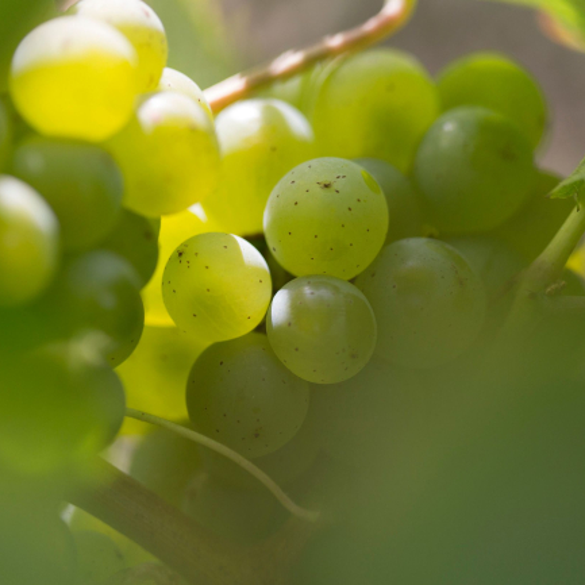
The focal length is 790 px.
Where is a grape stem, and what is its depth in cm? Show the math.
Location: (231, 457)
Opposite edges: (127, 408), (319, 516)
Apparent span = sqrt((319 - 127)^2 + (516 - 408)^2) = 220 px
Actual span ≈ 2.5 cm
Depth = focal length * actual span / apparent span = 790 * 2.5 / 220 = 9.0 cm
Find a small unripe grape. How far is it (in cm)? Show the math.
Location: (216, 287)
Opposite edges: (165, 266), (268, 307)
Apparent span = sqrt((268 - 165)^2 + (307 - 266)^2) = 111 px
Actual span ≈ 1.2 cm
Depth = focal length * actual span / apparent span = 790 * 1.2 / 111 = 8.5 cm
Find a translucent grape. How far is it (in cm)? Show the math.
Location: (256, 160)
Opposite edges: (224, 230), (280, 102)
Apparent span = sqrt((280 - 224)^2 + (230 - 102)^2) = 140 px
Actual span ≈ 1.8 cm
Depth = focal length * actual span / apparent span = 790 * 1.8 / 140 = 10.2 cm
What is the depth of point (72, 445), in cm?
7.2
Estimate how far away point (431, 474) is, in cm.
8.6
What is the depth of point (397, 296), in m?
0.09
